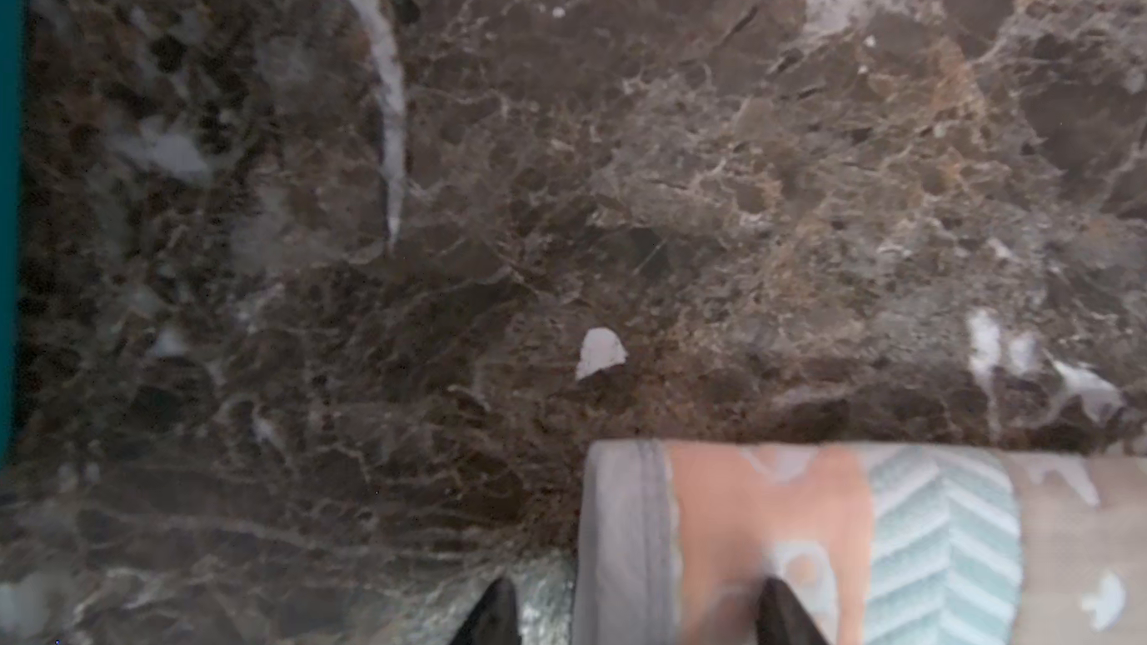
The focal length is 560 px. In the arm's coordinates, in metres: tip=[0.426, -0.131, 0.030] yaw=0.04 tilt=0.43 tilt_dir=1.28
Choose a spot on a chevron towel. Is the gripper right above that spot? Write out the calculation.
Chevron towel: at (1085, 623)
Where the gripper would land: (628, 615)
Gap right in the image ≈ 0.079 m
Gap up in the image ≈ -0.003 m
Image right, in the arm's axes = (cos(yaw), sin(yaw)) = (cos(0.04), sin(0.04)) = (0.999, 0.040)
Image up, in the arm's axes = (-sin(yaw), cos(yaw)) = (-0.040, 0.999)
Move = gap right · image right + gap up · image up = 0.079 · (0.999, 0.040) + (-0.003) · (-0.040, 0.999) = (0.079, 0.000) m
New position = tip + move = (0.426, -0.131) + (0.079, 0.000) = (0.505, -0.131) m
Length of the move = √(0.079² + 0.000²) = 0.079 m
Lined up (within 0.02 m)? 0.079 ≥ 0.02, so no
